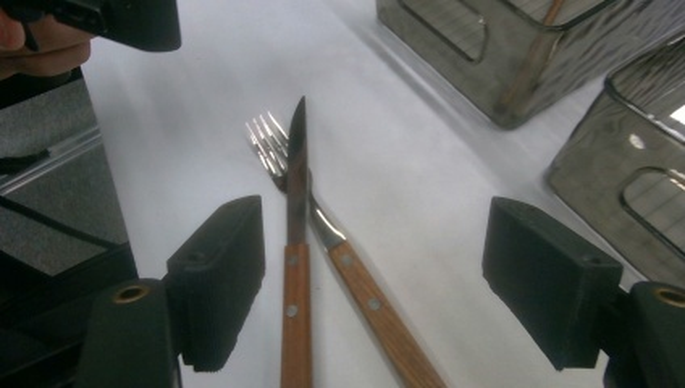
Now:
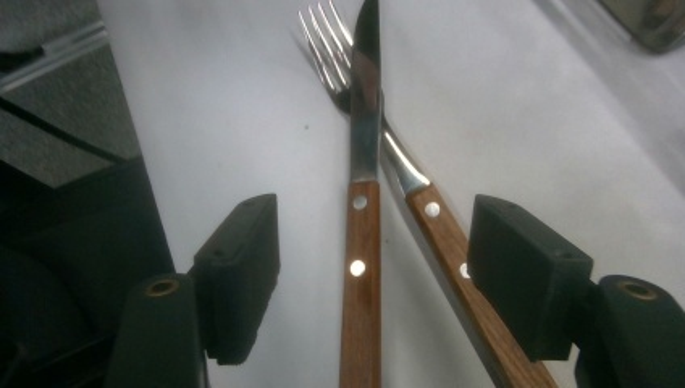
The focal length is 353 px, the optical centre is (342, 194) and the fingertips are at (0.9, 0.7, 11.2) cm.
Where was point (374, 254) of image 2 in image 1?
[304, 298]
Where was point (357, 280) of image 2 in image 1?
[292, 320]
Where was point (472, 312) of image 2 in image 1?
[379, 336]
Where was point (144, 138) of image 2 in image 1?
[131, 222]
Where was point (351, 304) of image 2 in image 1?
[287, 340]
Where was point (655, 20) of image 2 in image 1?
[501, 107]
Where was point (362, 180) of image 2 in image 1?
[295, 243]
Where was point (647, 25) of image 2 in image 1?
[497, 110]
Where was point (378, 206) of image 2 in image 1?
[308, 261]
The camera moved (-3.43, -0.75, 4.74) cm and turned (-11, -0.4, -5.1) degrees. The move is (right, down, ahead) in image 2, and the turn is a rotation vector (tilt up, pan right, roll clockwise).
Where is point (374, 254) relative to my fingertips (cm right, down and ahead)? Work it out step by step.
In image 1: (304, 298)
Lens distortion: small
With the camera's turn undone = (304, 298) rotated by (11, 0.4, 5.1) degrees = (302, 224)
Shift in x = 302 − 374 = -72 px
Pixels from centre = 302 − 342 = -40 px
Depth = (focal length × move right − pixels from centre × move ahead) / shift = (353 × (-3.43) − (-40) × 4.74) / (-72) = (-1210.79 − (-189.6)) / (-72) = -1021.19 / (-72) = 14.2 cm
Right of the camera = (x − centre x) × depth / focal length = (374 − 342) × 14.2 / 353 = 1.3 cm
Down from the camera = (y − centre y) × depth / focal length = (254 − 194) × 14.2 / 353 = 2.4 cm
From the fingertips = (right, down, depth) − fingertips = (1.3, 2.4, 14.2) − (0.9, 0.7, 11.2) = (0.4, 1.7, 3.0) cm
If I closed now, would that point be between the fingertips? no
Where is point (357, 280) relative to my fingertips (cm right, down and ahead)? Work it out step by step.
In image 1: (292, 320)
Lens distortion: small
With the camera's turn undone = (292, 320) rotated by (11, 0.4, 5.1) degrees = (289, 243)
Shift in x = 289 − 357 = -68 px
Pixels from centre = 289 − 342 = -53 px
Depth = (focal length × move right − pixels from centre × move ahead) / shift = (353 × (-3.43) − (-53) × 4.74) / (-68) = (-1210.79 − (-251.22)) / (-68) = -959.57 / (-68) = 14.1 cm
Right of the camera = (x − centre x) × depth / focal length = (357 − 342) × 14.1 / 353 = 0.6 cm
Down from the camera = (y − centre y) × depth / focal length = (280 − 194) × 14.1 / 353 = 3.4 cm
From the fingertips = (right, down, depth) − fingertips = (0.6, 3.4, 14.1) − (0.9, 0.7, 11.2) = (-0.3, 2.7, 2.9) cm
If I closed now, would that point be between the fingertips? no
